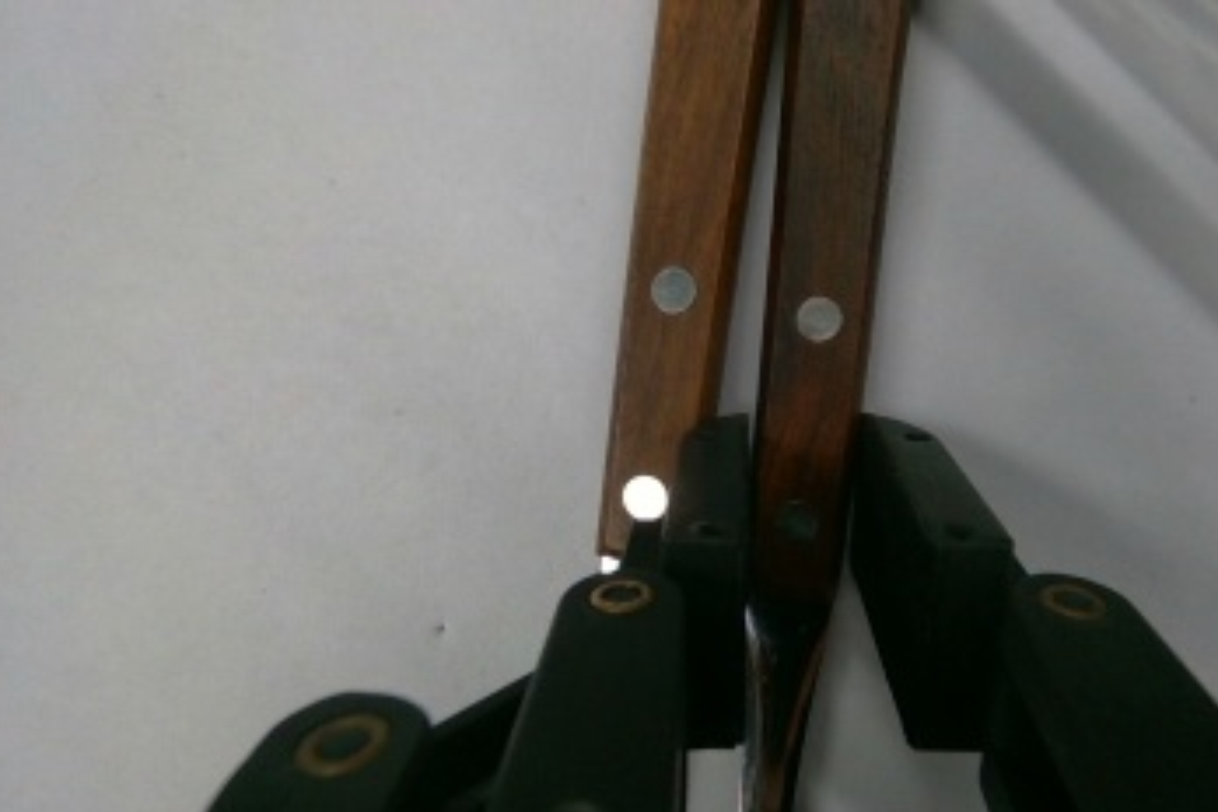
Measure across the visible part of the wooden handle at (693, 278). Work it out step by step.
Real size ~ 1.2 cm
Edge pixels: (627, 270), (731, 283)
Apparent size = sqrt((731 - 627)**2 + (283 - 270)**2) = 105 px
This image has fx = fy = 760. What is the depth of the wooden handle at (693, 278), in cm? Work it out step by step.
Distance = focal length * real size / apparent size = 760 * 1.2 / 105 = 8.7 cm
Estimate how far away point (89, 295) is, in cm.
11.3
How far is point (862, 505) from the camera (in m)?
0.091
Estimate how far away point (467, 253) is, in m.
0.108
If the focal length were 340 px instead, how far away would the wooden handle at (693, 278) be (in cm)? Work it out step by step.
Distance = focal length * real size / apparent size = 340 * 1.2 / 105 = 3.9 cm
